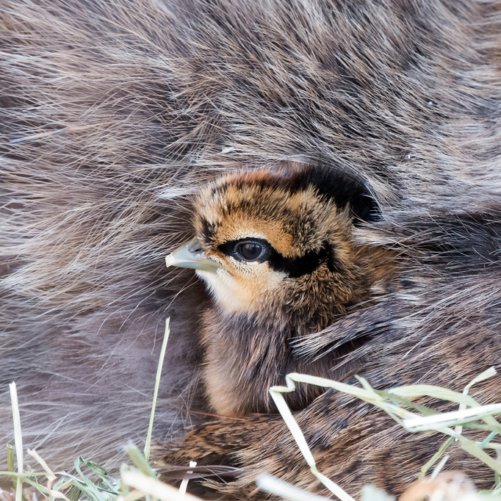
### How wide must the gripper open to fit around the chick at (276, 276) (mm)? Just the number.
46

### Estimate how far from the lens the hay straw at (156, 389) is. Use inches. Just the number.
7.0

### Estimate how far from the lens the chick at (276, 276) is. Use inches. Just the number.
7.3

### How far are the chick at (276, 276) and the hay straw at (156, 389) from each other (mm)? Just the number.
38

